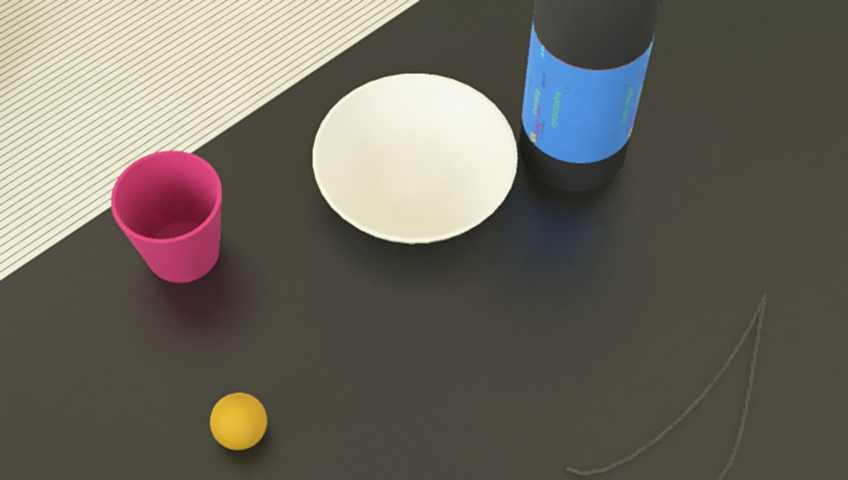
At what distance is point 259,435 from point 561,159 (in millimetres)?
315

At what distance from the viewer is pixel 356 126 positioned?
105.7cm

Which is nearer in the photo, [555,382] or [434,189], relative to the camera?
[555,382]

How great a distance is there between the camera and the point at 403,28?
1.136 meters

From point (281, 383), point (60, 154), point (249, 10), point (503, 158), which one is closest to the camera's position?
point (281, 383)

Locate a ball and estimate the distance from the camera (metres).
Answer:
(238, 421), 0.904 metres

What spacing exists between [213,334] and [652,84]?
425 millimetres

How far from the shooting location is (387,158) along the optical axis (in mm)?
1060

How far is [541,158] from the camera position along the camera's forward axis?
1.029m

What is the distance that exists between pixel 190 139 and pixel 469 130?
44.23 inches

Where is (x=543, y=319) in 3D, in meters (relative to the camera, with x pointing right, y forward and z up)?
(0.091, 0.989, -0.060)

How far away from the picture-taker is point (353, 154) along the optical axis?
3.456 feet

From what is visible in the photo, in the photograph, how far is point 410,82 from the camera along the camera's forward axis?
3.479 ft

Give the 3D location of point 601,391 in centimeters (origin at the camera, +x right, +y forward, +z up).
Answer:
(13.0, 95.8, -11.1)

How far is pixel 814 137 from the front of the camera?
3.534 feet

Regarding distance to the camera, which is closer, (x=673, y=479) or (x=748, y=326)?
(x=673, y=479)

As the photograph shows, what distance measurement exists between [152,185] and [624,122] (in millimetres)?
361

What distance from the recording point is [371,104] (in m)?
1.060

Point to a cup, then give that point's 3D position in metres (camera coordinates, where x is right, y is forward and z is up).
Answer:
[171,211], at (-0.197, 1.018, 0.022)
